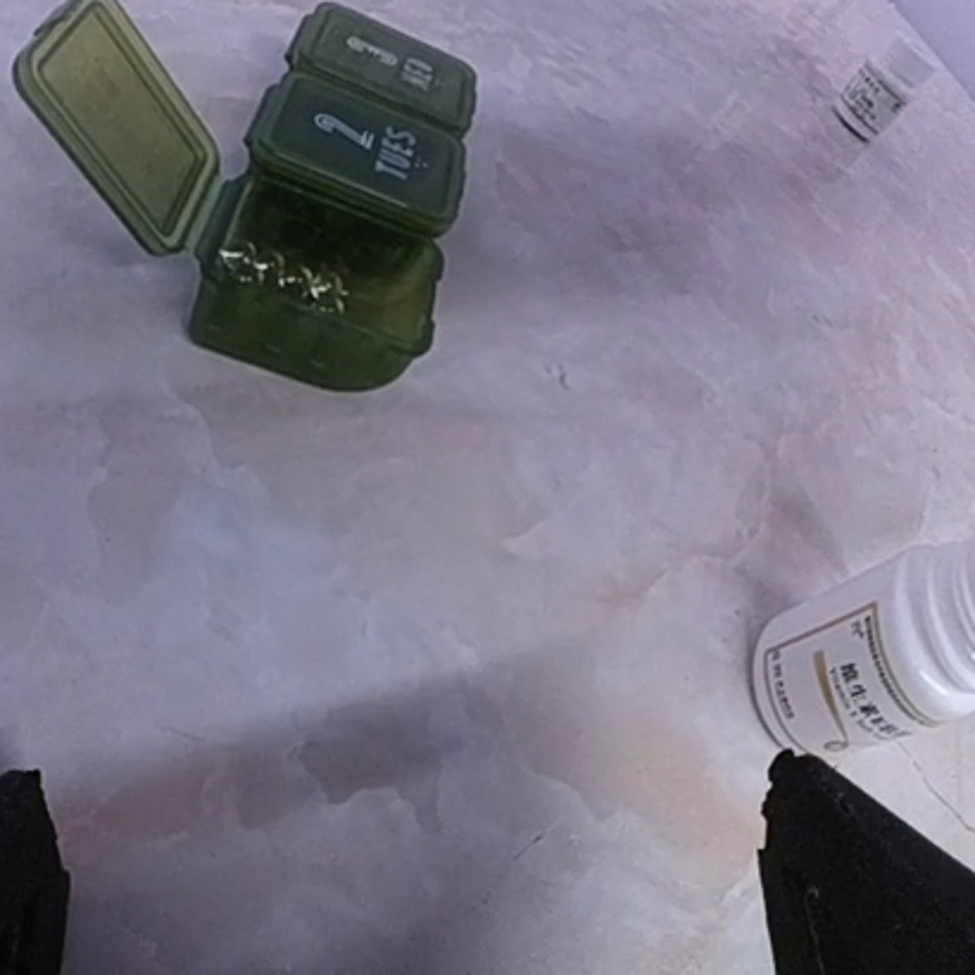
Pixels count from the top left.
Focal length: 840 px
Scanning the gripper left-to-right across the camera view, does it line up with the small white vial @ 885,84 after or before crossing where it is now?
After.
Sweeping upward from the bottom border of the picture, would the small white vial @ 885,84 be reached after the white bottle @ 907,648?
Yes.
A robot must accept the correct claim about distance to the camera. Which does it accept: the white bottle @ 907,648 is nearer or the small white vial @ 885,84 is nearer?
The white bottle is nearer.
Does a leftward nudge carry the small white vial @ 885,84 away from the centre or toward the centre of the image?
Toward the centre.
